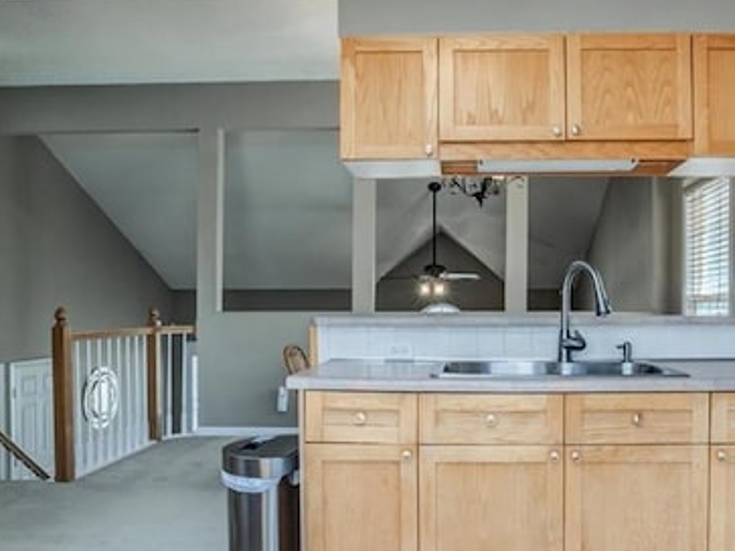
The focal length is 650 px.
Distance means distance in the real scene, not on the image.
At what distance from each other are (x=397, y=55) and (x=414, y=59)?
6 centimetres

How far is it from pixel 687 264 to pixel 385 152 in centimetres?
315

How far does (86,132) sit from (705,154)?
4.61 metres

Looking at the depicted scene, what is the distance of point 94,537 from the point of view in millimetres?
3272

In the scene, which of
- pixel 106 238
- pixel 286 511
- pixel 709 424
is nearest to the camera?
pixel 709 424

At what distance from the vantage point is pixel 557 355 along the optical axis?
250cm

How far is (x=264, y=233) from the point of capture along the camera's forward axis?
23.9ft

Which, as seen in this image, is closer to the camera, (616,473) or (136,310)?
(616,473)

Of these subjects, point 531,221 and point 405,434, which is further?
point 531,221

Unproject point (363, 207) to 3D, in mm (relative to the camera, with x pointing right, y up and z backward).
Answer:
(-5, 510, -5013)

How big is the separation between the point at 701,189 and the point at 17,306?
5720 millimetres

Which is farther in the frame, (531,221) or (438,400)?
(531,221)

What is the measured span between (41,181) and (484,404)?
5.72m

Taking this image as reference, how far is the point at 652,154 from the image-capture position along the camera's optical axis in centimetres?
231

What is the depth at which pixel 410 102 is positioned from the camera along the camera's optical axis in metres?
2.46

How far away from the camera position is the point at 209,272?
522cm

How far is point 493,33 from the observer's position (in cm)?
244

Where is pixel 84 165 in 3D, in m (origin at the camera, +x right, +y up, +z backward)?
(-2.66, 1.04, -6.72)

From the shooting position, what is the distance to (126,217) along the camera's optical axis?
7371 millimetres

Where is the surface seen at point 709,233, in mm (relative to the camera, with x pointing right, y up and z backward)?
(2318, 284, -4105)

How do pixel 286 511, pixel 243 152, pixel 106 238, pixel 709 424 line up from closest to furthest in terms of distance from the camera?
pixel 709 424 < pixel 286 511 < pixel 243 152 < pixel 106 238

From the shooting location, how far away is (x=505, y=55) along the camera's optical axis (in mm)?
2416

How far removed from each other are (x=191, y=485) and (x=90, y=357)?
2.22 metres
